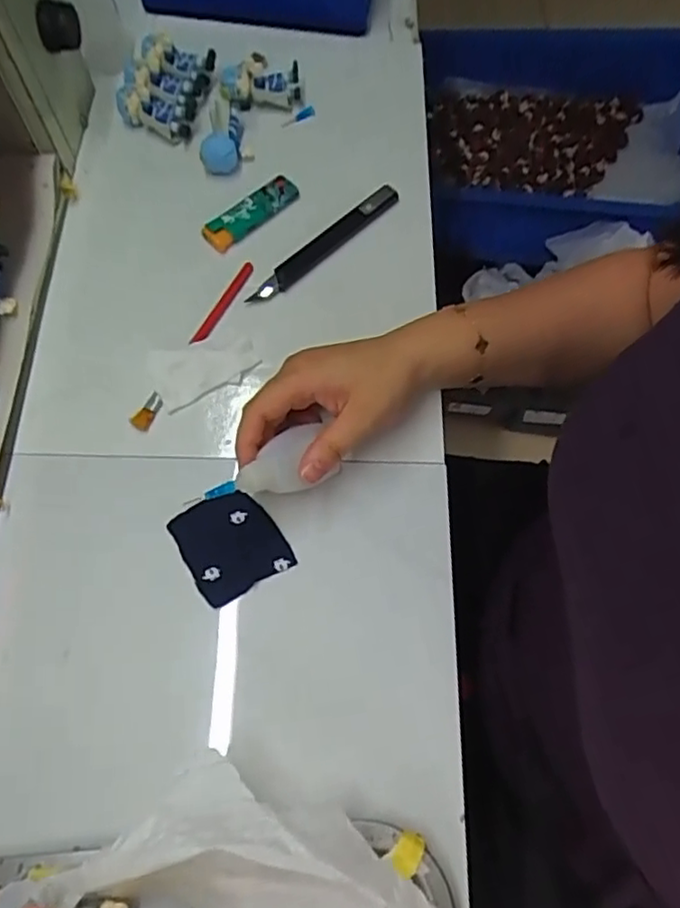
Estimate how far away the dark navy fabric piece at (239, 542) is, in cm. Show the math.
Opposite edges: (201, 500), (251, 588)
Real size across the line of sight ≈ 6.1 cm
Size in pixels = √((251 - 201)² + (588 - 500)²) = 101 px
Focal length ≈ 640 px
Distance from the camera = focal length × real size / size in pixels = 640 × 6.1 / 101 = 38.7 cm
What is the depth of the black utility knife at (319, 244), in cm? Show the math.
Opposite edges: (249, 303), (393, 188)
Real size across the line of sight ≈ 13.6 cm
Size in pixels = √((393 - 249)² + (303 - 188)²) = 184 px
Distance from the camera = focal length × real size / size in pixels = 640 × 13.6 / 184 = 47.3 cm
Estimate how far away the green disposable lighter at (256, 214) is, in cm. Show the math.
Opposite edges: (208, 243), (293, 183)
Real size across the line of sight ≈ 7.9 cm
Size in pixels = √((293 - 208)² + (243 - 183)²) = 104 px
Distance from the camera = focal length × real size / size in pixels = 640 × 7.9 / 104 = 48.6 cm
